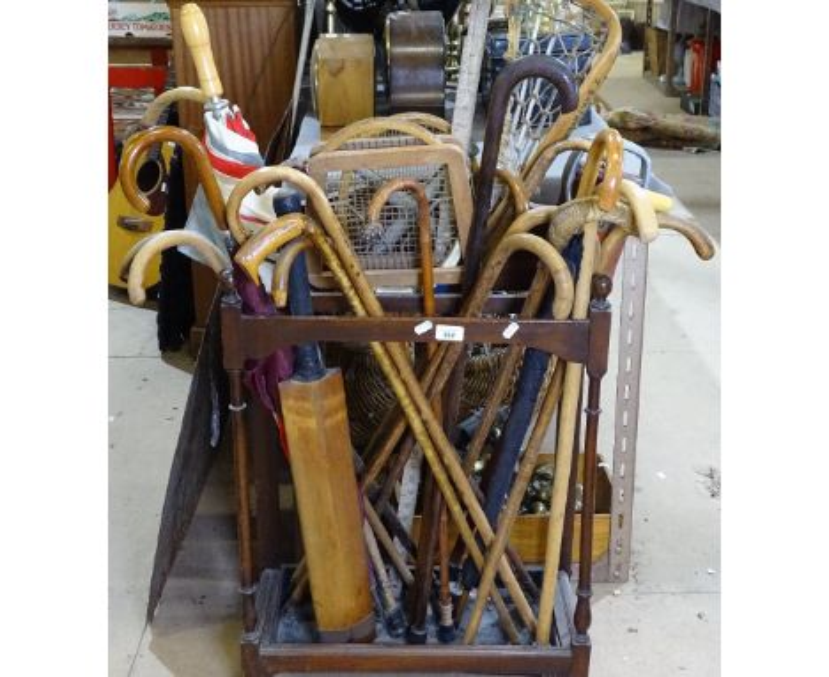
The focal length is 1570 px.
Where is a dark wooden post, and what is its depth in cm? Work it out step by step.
Location: (240, 451)
Edge pixels: (229, 291), (250, 631)
Span in pixels = √((250 - 229)² + (631 - 291)²) = 341 px
Physical span ≈ 57.0 cm
Depth = focal length × physical span / span in pixels = 1570 × 57.0 / 341 = 262.4 cm
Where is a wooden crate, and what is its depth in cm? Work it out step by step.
Location: (539, 523)
Edge pixels: (415, 541), (610, 514)
Span in pixels = √((610 - 415)² + (541 - 514)²) = 197 px
Physical span ≈ 41.2 cm
Depth = focal length × physical span / span in pixels = 1570 × 41.2 / 197 = 328.3 cm
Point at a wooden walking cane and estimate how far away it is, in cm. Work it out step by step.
Location: (571, 396)
Edge pixels: (542, 644), (606, 130)
Span in pixels = √((606 - 542)² + (644 - 130)²) = 518 px
Physical span ≈ 88.4 cm
Depth = focal length × physical span / span in pixels = 1570 × 88.4 / 518 = 267.9 cm
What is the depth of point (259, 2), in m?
3.852
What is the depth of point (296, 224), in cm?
255.0
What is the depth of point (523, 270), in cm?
277.5
